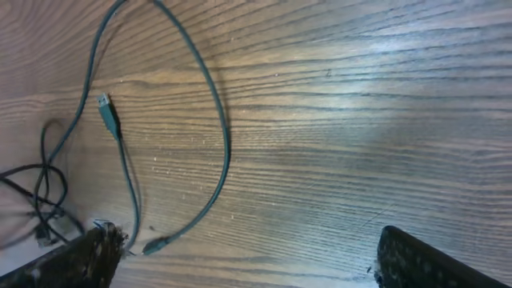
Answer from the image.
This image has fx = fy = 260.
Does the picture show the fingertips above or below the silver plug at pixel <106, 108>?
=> In the picture, the fingertips are below the silver plug at pixel <106, 108>.
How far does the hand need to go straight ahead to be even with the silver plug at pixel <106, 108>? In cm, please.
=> 18.9 centimetres more.
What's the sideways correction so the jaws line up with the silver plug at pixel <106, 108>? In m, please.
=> Close to 0.156 metres left.
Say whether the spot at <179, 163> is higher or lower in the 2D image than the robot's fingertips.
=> The spot at <179, 163> is higher in the 2D image.
